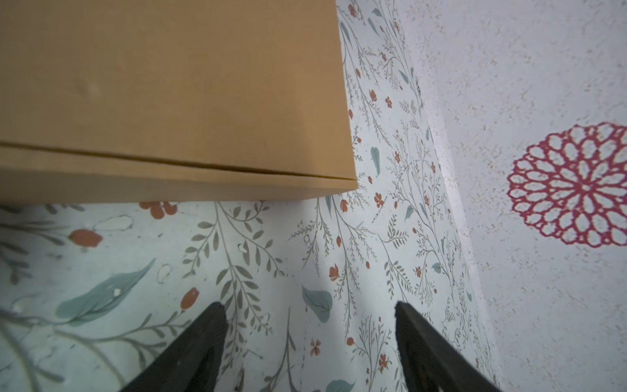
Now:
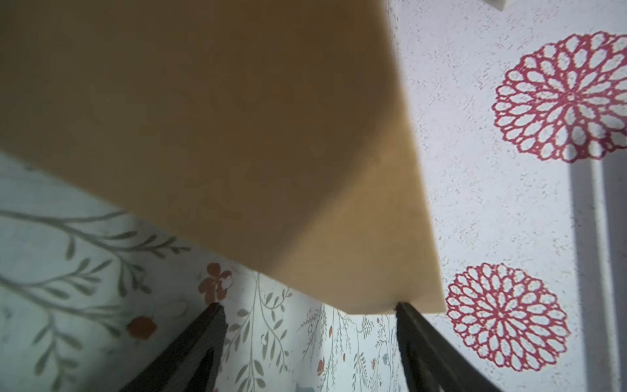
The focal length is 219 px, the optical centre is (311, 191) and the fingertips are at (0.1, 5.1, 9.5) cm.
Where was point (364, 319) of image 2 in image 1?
[391, 230]
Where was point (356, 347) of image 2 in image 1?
[384, 256]
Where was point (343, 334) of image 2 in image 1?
[361, 243]
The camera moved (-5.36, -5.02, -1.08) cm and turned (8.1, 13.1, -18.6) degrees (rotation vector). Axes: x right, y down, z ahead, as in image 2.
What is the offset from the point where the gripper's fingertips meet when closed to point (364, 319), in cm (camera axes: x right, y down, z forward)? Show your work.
Match in image 1: (391, 230)
Lens distortion: small
Without the rotation = (391, 230) rotated by (-8.1, -13.1, 18.6) degrees = (320, 276)
Parallax in x = 320 − 364 = -44 px
Pixels from centre = 320 − 311 = 9 px
Depth = (focal length × move right − pixels from centre × move ahead) ÷ parallax = (219 × (-5.36) − 9 × (-1.08)) ÷ (-44) = (-1173.84 − (-9.72)) ÷ (-44) = -1164.12 ÷ (-44) = 26.5 cm
Right of the camera ≈ 6.5 cm
Down from the camera ≈ 14.5 cm
From the fingertips = (right, down, depth) − fingertips = (6.5, 14.5, 26.5) − (0.1, 5.1, 9.5) = (6.4, 9.4, 17.0) cm
Would closing now pinch that exact spot? no
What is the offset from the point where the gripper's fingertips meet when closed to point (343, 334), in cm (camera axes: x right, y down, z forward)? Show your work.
Match in image 1: (361, 243)
Lens distortion: small
Without the rotation = (361, 243) rotated by (-8.1, -13.1, 18.6) degrees = (287, 281)
Parallax in x = 287 − 343 = -56 px
Pixels from centre = 287 − 311 = -24 px
Depth = (focal length × move right − pixels from centre × move ahead) ÷ parallax = (219 × (-5.36) − (-24) × (-1.08)) ÷ (-56) = (-1173.84 − 25.92) ÷ (-56) = -1199.76 ÷ (-56) = 21.4 cm
Right of the camera ≈ 3.2 cm
Down from the camera ≈ 13.0 cm
From the fingertips = (right, down, depth) − fingertips = (3.2, 13.0, 21.4) − (0.1, 5.1, 9.5) = (3.1, 7.9, 11.9) cm
Would closing now pinch that exact spot? no
